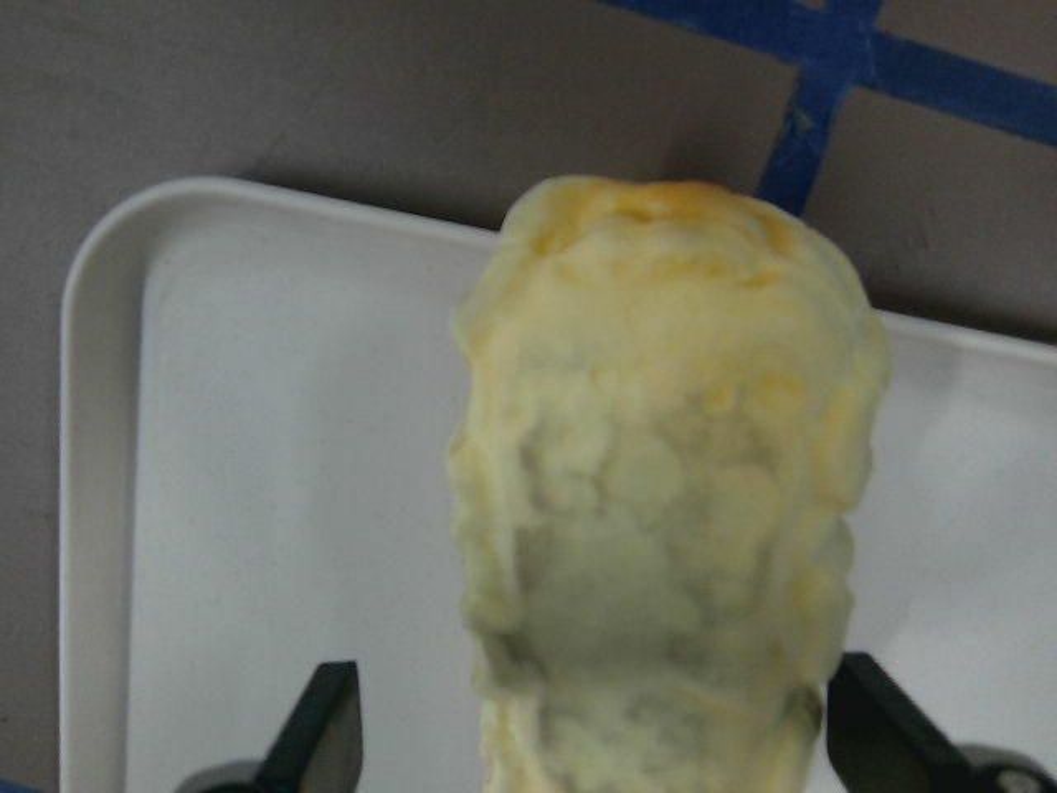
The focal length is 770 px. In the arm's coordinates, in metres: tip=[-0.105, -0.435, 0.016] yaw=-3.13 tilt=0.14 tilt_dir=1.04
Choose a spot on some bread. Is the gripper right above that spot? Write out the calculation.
Bread: at (677, 354)
Spot straight below the gripper: (588, 673)
Error right in the picture: about 0.013 m
Error up in the picture: about 0.074 m
Picture right, in the arm's axes = (cos(yaw), sin(yaw)) = (cos(-3.13), sin(-3.13)) = (-1.000, -0.012)
Picture up, in the arm's axes = (-sin(yaw), cos(yaw)) = (0.012, -1.000)
Move = error right * picture right + error up * picture up = 0.013 * (-1.000, -0.012) + 0.074 * (0.012, -1.000) = (-0.012, -0.074) m
Goal = tip + move = (-0.105, -0.435) + (-0.012, -0.074) = (-0.117, -0.509) m
Distance to move = sqrt((-0.012)^2 + (-0.074)^2) = 0.075 m
Lined up (within 0.02 m)? 0.075 >= 0.02, so no
